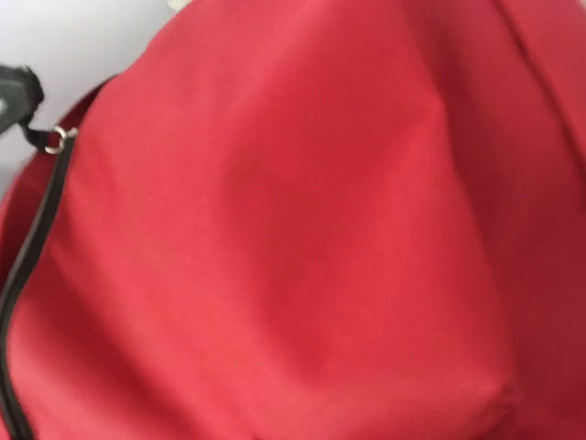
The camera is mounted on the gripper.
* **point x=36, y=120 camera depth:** 59.8 cm
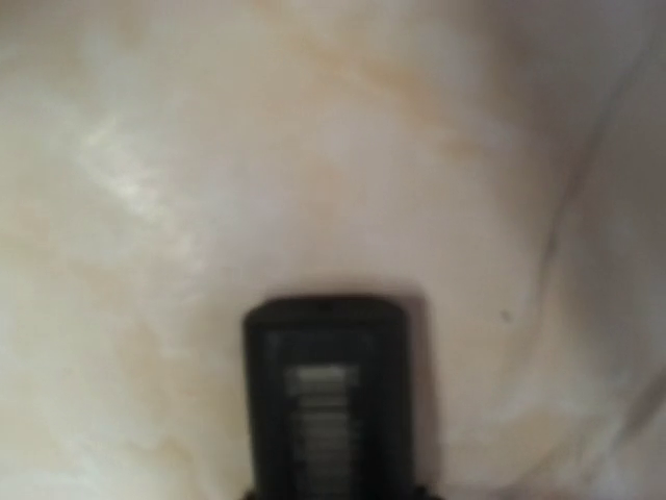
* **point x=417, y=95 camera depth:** 7.0 cm
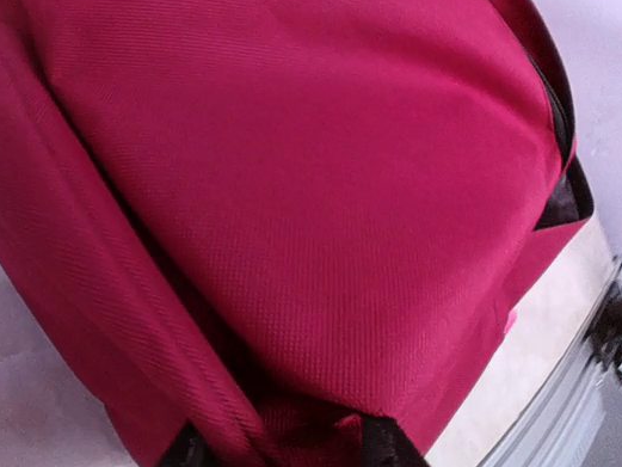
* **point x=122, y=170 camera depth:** 10.0 cm
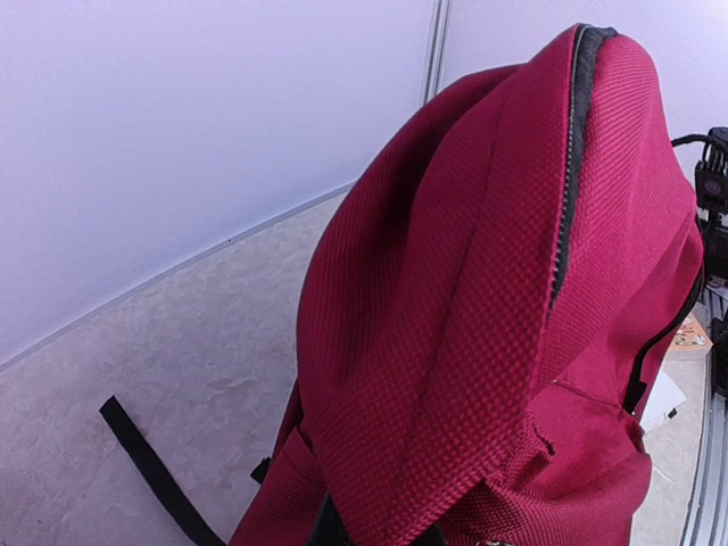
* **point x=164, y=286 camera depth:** 50.0 cm
